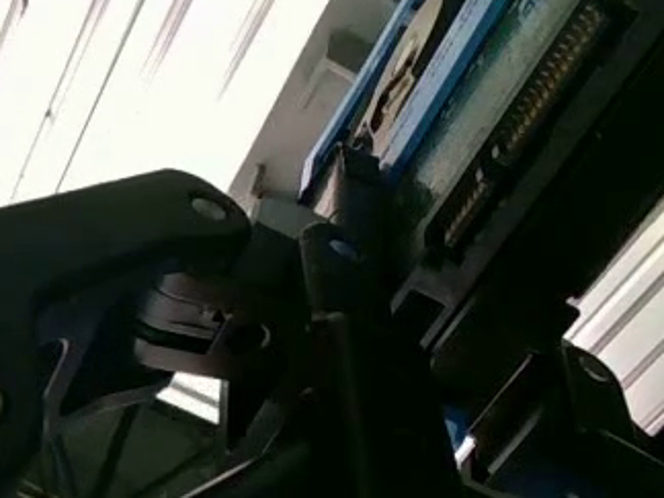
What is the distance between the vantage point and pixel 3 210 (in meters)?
0.09

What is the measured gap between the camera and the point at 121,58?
1.623ft

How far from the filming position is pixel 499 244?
11.7 cm

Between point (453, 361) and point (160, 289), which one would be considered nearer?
point (160, 289)

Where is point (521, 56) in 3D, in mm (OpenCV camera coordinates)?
(29, -30, 126)

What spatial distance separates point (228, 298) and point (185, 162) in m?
0.43

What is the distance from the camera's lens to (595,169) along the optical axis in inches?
4.34

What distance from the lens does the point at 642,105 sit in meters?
0.10

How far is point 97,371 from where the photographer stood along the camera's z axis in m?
0.10

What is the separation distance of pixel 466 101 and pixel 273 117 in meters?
0.37

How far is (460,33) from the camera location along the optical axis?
6.26 inches

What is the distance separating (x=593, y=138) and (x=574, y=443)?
41 millimetres

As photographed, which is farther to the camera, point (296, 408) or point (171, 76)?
point (171, 76)

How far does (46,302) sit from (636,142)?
7.6 cm

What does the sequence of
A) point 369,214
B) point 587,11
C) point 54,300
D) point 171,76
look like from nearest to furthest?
point 54,300 → point 587,11 → point 369,214 → point 171,76

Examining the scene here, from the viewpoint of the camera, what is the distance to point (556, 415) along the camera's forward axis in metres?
0.12

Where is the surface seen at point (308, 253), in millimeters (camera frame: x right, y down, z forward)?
(-3, 1, 114)

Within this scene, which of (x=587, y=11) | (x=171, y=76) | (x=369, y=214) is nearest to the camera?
(x=587, y=11)

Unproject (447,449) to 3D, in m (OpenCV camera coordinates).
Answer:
(0.012, 0.021, 0.084)

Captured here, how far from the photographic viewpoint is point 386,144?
173mm

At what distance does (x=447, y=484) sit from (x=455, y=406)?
0.05 m
